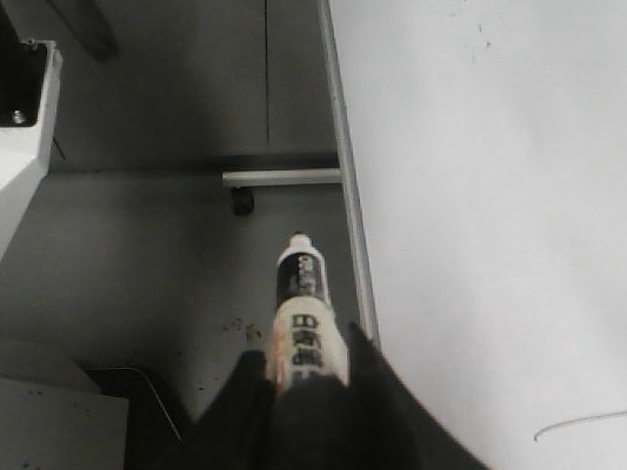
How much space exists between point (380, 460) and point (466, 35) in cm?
41.3

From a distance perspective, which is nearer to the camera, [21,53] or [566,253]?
[566,253]

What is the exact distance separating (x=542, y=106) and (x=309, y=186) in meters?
0.951

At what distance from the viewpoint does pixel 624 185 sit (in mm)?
315

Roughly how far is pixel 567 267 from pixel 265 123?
85.0 centimetres

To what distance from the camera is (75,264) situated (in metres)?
1.196

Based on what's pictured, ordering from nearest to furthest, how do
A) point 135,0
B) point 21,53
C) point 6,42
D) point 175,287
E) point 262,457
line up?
point 262,457 < point 6,42 < point 21,53 < point 135,0 < point 175,287

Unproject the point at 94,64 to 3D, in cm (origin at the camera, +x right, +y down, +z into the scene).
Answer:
(-36.6, -28.6, 96.9)

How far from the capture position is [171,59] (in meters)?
0.961

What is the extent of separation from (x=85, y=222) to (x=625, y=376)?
1152 millimetres

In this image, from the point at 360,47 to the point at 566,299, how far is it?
1.055 ft

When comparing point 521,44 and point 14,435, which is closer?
point 521,44

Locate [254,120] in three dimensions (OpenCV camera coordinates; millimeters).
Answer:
(-113, -219, 1107)

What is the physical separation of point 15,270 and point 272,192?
1.829 feet

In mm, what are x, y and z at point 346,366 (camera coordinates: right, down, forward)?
(6, 23, 103)

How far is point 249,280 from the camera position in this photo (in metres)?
1.199

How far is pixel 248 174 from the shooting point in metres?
1.249

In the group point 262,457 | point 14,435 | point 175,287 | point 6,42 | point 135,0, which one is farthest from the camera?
point 175,287

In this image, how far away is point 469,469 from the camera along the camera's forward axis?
7.2 centimetres

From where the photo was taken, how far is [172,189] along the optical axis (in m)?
1.293

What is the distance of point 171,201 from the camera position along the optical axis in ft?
4.196

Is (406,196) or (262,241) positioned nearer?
(406,196)

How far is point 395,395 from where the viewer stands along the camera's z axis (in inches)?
3.54
